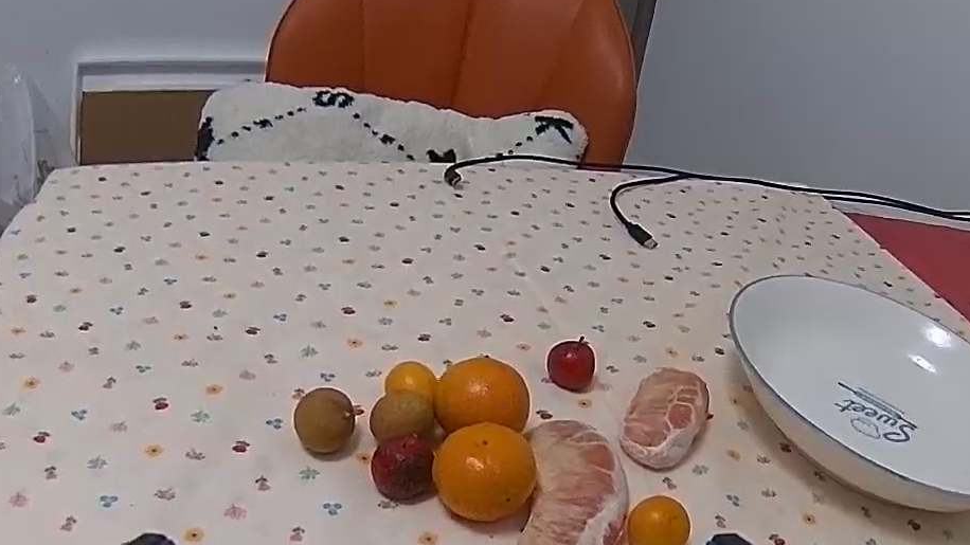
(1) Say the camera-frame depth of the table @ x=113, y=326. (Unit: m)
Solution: 0.387 meters.
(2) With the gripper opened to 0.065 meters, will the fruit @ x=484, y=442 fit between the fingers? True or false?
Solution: True.
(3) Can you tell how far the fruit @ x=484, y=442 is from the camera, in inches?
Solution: 11.9 inches.
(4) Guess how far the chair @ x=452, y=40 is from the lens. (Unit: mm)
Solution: 1018 millimeters.
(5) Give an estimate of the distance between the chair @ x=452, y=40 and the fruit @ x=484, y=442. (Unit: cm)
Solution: 85.2 centimeters.
